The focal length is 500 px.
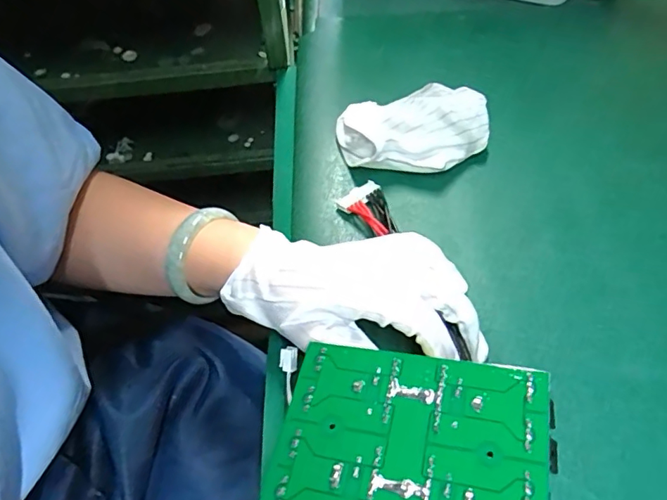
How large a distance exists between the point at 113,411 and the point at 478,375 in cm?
27.2

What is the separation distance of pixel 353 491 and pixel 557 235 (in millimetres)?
244

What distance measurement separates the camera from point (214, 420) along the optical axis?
40.0 cm

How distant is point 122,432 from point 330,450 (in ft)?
0.65

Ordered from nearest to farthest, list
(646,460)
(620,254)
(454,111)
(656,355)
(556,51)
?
(646,460) < (656,355) < (620,254) < (454,111) < (556,51)

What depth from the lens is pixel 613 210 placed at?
382 millimetres

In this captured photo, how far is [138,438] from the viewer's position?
0.38m

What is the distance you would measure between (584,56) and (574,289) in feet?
0.89

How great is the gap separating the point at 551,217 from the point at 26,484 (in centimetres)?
39.0

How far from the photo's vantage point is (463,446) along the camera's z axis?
0.787ft

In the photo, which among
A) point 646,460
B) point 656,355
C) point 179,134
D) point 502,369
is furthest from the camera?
point 179,134

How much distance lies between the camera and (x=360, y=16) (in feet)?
1.86

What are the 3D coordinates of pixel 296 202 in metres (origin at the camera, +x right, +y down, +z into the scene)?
(-0.030, -0.040, 0.415)

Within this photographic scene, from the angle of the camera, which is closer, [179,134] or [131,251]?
[131,251]

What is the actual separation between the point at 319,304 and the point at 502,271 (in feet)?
0.48

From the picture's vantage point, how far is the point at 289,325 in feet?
1.00

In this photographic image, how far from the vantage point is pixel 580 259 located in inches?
14.27

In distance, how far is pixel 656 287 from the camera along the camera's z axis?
347 millimetres

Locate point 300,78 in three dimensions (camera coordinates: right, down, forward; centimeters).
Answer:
(-3.2, -17.1, 49.8)

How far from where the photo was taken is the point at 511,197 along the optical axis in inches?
15.86

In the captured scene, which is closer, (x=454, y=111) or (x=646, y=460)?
(x=646, y=460)

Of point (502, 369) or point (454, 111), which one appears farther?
point (454, 111)

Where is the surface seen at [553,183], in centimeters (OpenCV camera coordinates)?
(18.2, -5.5, 40.7)
